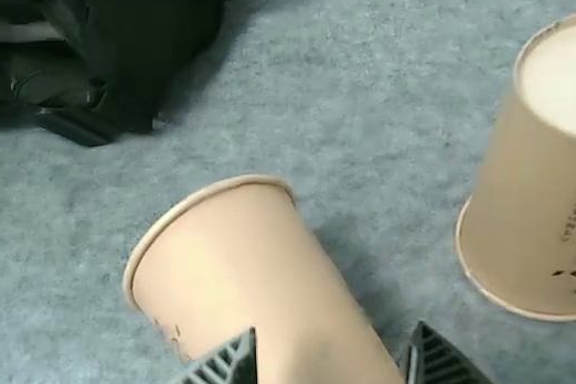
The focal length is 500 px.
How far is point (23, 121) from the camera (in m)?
0.33
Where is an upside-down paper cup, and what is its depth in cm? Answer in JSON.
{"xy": [575, 164], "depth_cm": 13.7}
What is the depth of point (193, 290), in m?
0.16
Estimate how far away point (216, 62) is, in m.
0.32
